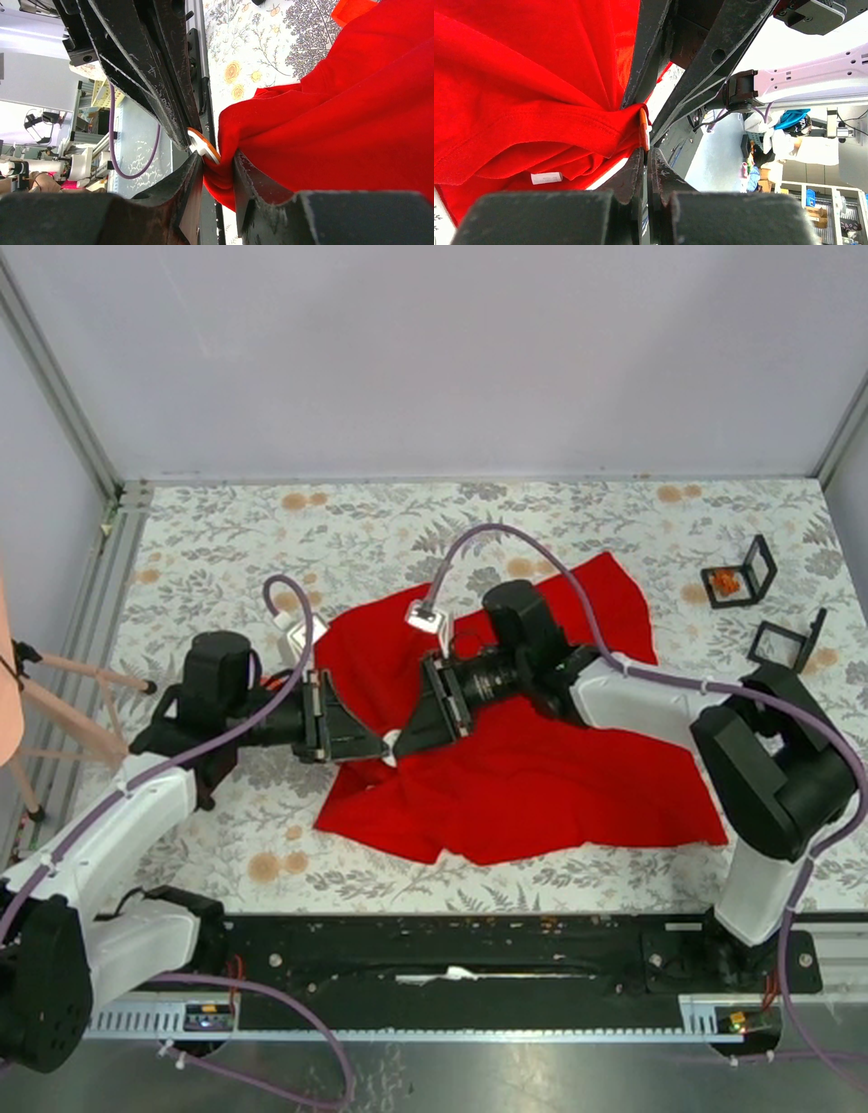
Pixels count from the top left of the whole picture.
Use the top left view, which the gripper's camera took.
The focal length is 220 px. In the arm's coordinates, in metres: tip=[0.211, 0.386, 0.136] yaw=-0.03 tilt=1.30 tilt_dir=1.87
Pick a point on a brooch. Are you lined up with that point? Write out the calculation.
Brooch: pixel (203, 147)
Going straight down, the gripper lands at: (312, 164)
Gap right in the picture ≈ 0.013 m (as if seen from straight overhead; perspective puts the point's pixel left of the landing spot)
Gap up in the picture ≈ -0.001 m
Picture right, in the arm's axes = (cos(yaw), sin(yaw)) = (cos(-0.03), sin(-0.03)) = (1.000, -0.030)
Picture up, in the arm's axes = (-sin(yaw), cos(yaw)) = (0.030, 1.000)
Move = gap right × picture right + gap up × picture up = 0.013 × (1.000, -0.030) + (-0.001) × (0.030, 1.000) = (0.013, -0.001) m
Target = tip + move = (0.211, 0.386) + (0.013, -0.001) = (0.224, 0.385) m
Distance to move = √(0.013² + (-0.001)²) = 0.013 m
Lined up (within 0.02 m)? 0.013 < 0.02, so yes
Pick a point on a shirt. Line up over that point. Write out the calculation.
Shirt: pixel (327, 117)
Going straight down, the gripper lands at: (312, 164)
Gap right in the picture ≈ 0.057 m
Gap up in the picture ≈ 0.019 m
Picture right, in the arm's axes = (cos(yaw), sin(yaw)) = (cos(-0.03), sin(-0.03)) = (1.000, -0.030)
Picture up, in the arm's axes = (-sin(yaw), cos(yaw)) = (0.030, 1.000)
Move = gap right × picture right + gap up × picture up = 0.057 × (1.000, -0.030) + 0.019 × (0.030, 1.000) = (0.058, 0.017) m
Target = tip + move = (0.211, 0.386) + (0.058, 0.017) = (0.269, 0.403) m
Distance to move = √(0.058² + 0.017²) = 0.060 m
Lined up before the move (within 0.02 m)? 0.060 ≥ 0.02, so no
